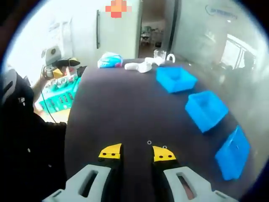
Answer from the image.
**What's the camera's distance to the dark table near (118, 113) (mm)?**
Roughly 239 millimeters from the viewpoint.

**How far away from the viewer does the point at (139, 83) sit (mm)?**
Roughly 350 millimeters from the viewpoint.

**I need the actual distance from the point at (185, 36) to the dark table near (118, 113), not the on-screen one. I need it in mm.**
Approximately 719 millimeters.

**Which of the two, the point at (205, 126) or the point at (171, 96), is further from the camera?**
Farther: the point at (171, 96)

**Between the point at (193, 106) and the point at (84, 75), which is nearer the lens?**
It's the point at (193, 106).

**The point at (185, 36) is how far from the camera (mm)?**
The point at (185, 36) sits about 472 millimeters away.

**Can you estimate how far the point at (84, 75) is from the point at (193, 106) (mm)?**
Close to 492 millimeters.

**What's the z-distance of the point at (80, 139) from the camera (mm)?**
About 170 millimeters from the camera.

